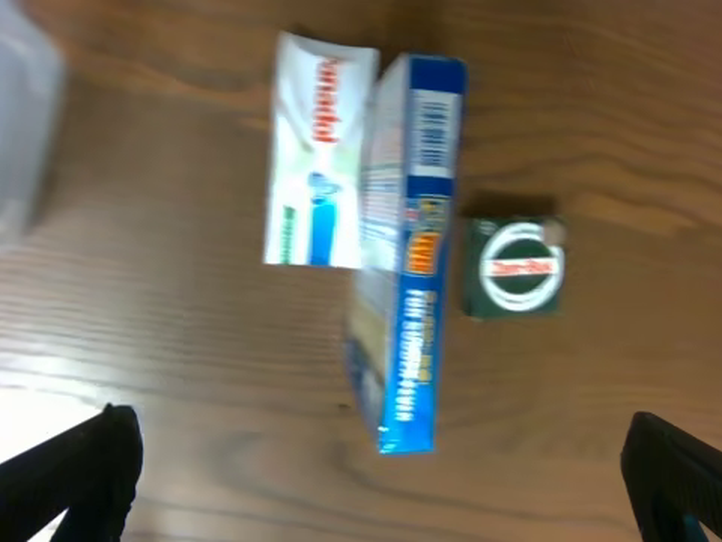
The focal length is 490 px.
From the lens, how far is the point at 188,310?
284 millimetres

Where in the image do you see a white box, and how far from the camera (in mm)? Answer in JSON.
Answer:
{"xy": [322, 151], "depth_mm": 256}

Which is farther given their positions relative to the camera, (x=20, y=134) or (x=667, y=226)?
(x=667, y=226)

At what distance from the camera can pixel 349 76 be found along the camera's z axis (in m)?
0.255

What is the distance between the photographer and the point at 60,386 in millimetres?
274

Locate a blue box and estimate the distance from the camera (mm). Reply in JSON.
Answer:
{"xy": [408, 258], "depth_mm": 201}

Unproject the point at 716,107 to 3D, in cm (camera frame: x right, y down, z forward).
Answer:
(26.6, -12.2, 35.0)

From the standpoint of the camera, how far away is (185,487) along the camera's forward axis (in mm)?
300

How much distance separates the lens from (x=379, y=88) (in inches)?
9.43

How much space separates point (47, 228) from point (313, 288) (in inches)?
5.70

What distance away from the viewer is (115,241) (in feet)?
0.883

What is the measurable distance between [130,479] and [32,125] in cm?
22.8

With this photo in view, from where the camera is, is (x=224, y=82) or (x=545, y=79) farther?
(x=545, y=79)

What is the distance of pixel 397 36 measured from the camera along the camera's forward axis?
0.938 ft

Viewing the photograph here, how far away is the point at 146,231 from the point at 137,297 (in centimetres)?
3.7

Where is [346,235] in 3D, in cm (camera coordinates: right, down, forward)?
(-0.7, -1.9, 26.7)

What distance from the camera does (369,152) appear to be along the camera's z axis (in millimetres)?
254

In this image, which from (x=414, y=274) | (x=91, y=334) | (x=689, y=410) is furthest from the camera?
(x=689, y=410)

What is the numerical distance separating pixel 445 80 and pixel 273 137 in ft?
0.391

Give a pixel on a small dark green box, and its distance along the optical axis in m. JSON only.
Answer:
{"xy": [516, 270], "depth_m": 0.301}
